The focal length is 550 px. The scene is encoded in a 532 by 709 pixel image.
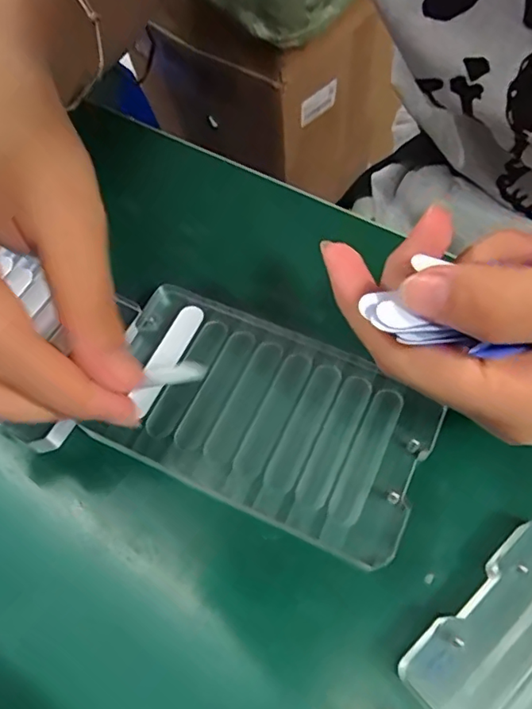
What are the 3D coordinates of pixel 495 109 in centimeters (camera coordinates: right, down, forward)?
(10.3, -11.1, 24.7)

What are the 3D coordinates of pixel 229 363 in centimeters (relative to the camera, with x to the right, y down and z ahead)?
(-1.4, 0.3, 20.9)

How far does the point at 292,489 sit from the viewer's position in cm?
18.8

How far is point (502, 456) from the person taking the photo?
0.649ft

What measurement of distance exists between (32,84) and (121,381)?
9.7 cm

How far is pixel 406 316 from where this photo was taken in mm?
150

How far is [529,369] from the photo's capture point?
0.141 meters

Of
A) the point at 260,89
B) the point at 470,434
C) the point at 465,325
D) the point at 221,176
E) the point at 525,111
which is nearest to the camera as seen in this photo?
the point at 465,325

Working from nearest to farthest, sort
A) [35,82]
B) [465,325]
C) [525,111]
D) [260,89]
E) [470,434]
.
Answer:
[465,325]
[35,82]
[470,434]
[525,111]
[260,89]

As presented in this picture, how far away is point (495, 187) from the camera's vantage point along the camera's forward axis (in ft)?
1.011

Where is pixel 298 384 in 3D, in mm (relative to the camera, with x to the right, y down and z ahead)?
(12, 11, 205)

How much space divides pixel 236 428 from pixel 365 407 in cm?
4.8

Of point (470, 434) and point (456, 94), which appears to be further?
point (456, 94)

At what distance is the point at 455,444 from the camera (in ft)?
0.654

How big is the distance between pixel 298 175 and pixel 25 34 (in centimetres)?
71.3

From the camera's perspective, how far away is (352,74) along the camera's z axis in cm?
83.3

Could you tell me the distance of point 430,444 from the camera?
0.654ft

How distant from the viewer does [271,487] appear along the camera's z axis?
0.189 m

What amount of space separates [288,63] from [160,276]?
1.927ft

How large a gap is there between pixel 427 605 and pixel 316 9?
0.695 m

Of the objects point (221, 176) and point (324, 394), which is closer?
point (324, 394)

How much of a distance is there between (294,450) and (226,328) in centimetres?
5.6
